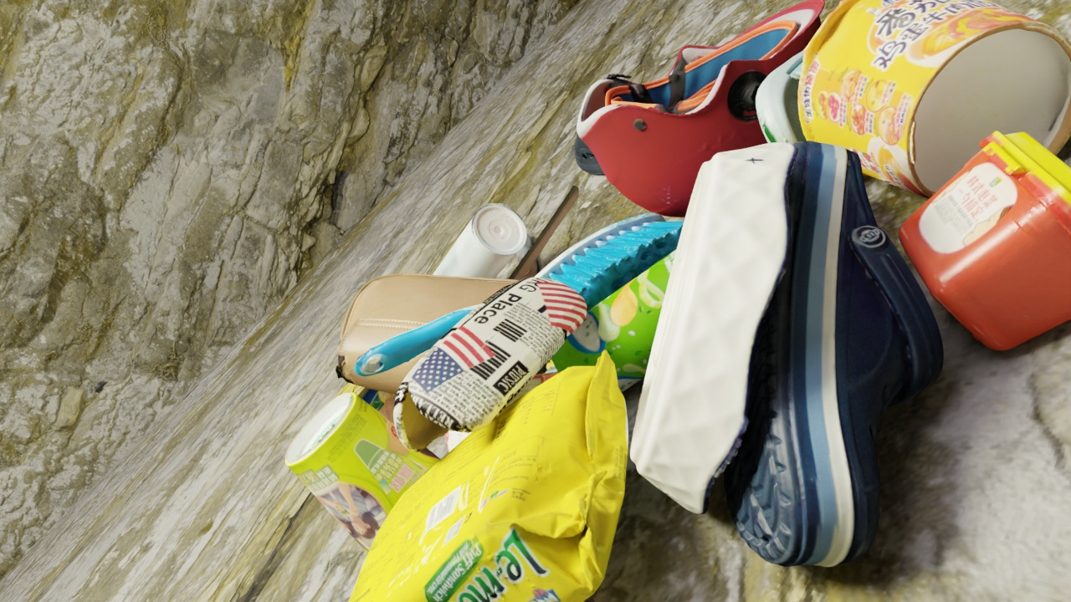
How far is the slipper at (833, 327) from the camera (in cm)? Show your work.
Edges: (857, 158), (771, 563)
True span across the line of sight ≈ 22.0 cm
Span in pixels = √((857 - 771)² + (563 - 158)²) = 414 px
Focal length ≈ 770 px
Distance from the camera = focal length × true span / span in pixels = 770 × 22.0 / 414 = 40.9 cm
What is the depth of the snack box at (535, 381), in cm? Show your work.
Edges: (445, 445), (554, 366)
True span across the line of sight ≈ 10.7 cm
Span in pixels = √((554 - 445)² + (445 - 366)²) = 135 px
Distance from the camera = focal length × true span / span in pixels = 770 × 10.7 / 135 = 61.0 cm
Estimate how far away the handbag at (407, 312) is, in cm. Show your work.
Edges: (337, 374), (517, 280)
True span across the line of sight ≈ 20.1 cm
Span in pixels = √((517 - 337)² + (374 - 280)²) = 203 px
Distance from the camera = focal length × true span / span in pixels = 770 × 20.1 / 203 = 76.2 cm
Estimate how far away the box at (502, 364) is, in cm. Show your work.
Edges: (402, 444), (564, 283)
True span across the line of sight ≈ 16.0 cm
Span in pixels = √((564 - 402)² + (444 - 283)²) = 228 px
Distance from the camera = focal length × true span / span in pixels = 770 × 16.0 / 228 = 54.0 cm
